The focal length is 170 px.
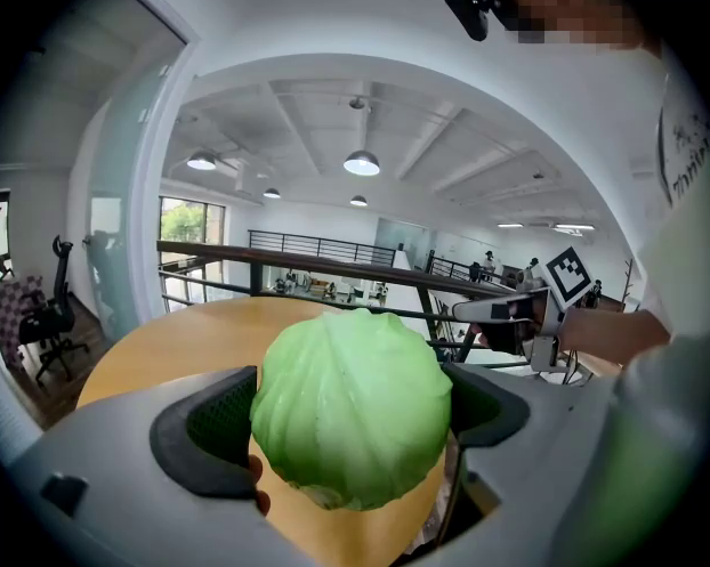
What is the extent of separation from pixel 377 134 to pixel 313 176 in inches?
123.81

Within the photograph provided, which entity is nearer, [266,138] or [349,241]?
[266,138]

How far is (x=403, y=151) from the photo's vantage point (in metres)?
3.892

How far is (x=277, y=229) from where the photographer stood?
6.200m

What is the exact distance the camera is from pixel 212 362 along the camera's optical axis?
0.358m

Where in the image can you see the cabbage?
(352, 410)

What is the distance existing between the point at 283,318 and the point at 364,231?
6.093m

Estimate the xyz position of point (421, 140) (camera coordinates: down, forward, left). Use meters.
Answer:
(-3.282, 3.152, -1.549)

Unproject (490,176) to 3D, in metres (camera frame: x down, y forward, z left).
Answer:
(-2.919, 3.544, -3.695)

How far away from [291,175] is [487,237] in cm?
850.4

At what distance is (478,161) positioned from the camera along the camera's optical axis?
123.35 inches

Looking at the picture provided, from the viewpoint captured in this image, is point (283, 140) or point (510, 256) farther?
point (510, 256)

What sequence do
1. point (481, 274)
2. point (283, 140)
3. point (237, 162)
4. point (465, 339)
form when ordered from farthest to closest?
point (481, 274) → point (283, 140) → point (237, 162) → point (465, 339)

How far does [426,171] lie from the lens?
4.694m

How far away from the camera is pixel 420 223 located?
6272 millimetres

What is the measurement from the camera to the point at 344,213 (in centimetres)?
613.8

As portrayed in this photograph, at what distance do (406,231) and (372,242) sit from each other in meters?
1.440

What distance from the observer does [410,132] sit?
10.046 ft
